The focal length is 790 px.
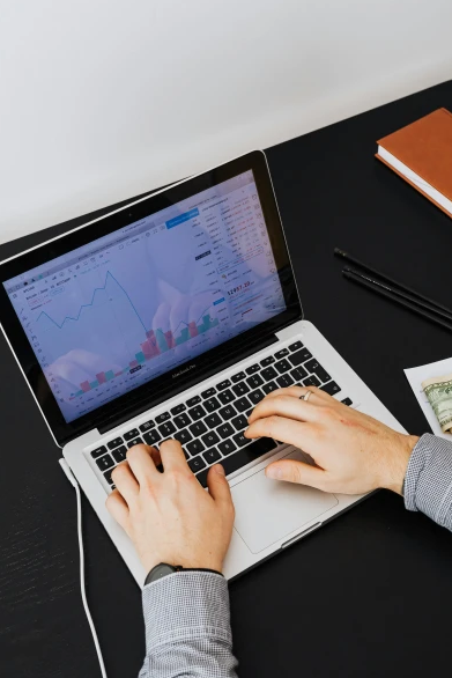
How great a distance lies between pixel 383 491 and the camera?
3.10ft

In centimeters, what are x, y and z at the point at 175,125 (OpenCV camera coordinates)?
(-8, -36, 134)

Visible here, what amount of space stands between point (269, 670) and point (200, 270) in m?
0.47

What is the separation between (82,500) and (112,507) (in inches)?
3.4

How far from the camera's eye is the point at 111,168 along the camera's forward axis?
1328 mm

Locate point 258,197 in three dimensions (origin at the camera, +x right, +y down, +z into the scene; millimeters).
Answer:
(40, -173, 972)

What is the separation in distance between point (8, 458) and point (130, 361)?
0.21 meters

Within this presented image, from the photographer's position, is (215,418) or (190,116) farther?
(190,116)

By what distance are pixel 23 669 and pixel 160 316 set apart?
43 cm

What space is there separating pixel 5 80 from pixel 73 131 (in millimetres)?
141

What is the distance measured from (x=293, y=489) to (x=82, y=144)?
0.67 meters

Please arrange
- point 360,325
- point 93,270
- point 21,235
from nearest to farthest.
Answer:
point 93,270
point 360,325
point 21,235

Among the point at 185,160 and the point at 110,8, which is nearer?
the point at 110,8

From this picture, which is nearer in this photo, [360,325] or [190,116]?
[360,325]

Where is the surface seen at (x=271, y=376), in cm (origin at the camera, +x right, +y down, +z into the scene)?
(6, 5, 103)

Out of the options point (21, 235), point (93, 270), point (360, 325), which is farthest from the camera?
point (21, 235)

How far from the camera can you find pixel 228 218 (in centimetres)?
96

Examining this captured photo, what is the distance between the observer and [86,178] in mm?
1317

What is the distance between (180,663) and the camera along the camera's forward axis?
2.52 ft

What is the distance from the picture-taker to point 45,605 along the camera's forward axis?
2.91 feet

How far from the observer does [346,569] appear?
2.90ft

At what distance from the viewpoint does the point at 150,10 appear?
1.17 metres

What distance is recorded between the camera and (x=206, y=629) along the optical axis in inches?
31.0
